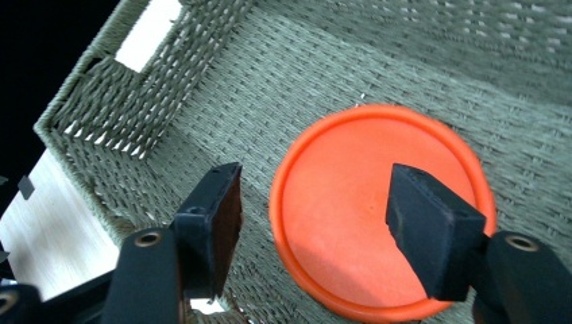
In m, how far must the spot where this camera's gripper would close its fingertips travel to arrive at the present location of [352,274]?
0.119

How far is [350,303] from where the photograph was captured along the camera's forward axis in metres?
0.195

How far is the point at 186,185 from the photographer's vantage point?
309 millimetres

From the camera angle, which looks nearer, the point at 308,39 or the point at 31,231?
the point at 308,39

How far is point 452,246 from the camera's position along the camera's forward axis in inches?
2.71

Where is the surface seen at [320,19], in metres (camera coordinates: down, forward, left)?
(-0.142, 0.293, -0.035)

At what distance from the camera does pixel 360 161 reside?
0.718 ft

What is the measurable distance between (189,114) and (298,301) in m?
0.230

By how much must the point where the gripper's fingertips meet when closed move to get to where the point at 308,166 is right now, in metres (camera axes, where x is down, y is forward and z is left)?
(-0.003, 0.122, -0.009)

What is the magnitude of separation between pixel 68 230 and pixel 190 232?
16.85 inches

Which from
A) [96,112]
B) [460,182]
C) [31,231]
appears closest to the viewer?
[460,182]

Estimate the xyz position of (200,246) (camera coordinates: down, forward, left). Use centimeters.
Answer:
(2.0, 6.9, 2.0)

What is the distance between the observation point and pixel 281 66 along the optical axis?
300mm

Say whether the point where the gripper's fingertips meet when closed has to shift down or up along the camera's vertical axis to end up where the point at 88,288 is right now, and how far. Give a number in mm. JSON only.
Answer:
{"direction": "down", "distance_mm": 20}

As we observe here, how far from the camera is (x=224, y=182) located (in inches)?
3.34

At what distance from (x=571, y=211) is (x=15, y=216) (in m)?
0.664

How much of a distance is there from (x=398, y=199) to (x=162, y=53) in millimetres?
281

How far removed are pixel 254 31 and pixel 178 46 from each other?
85 millimetres

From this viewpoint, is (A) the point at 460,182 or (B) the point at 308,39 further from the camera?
(B) the point at 308,39

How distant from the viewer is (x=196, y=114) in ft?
1.094

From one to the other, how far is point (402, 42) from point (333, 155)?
0.381ft

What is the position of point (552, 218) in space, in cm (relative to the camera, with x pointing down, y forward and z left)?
(3.4, 17.7, -16.2)

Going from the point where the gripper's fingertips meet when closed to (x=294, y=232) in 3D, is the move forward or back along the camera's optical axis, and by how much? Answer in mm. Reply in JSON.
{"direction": "forward", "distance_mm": 110}

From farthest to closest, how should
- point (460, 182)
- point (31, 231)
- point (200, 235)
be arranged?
point (31, 231) → point (460, 182) → point (200, 235)

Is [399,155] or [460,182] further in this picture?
[399,155]

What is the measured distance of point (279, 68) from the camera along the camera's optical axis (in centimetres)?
30.0

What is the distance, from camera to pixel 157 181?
1.013ft
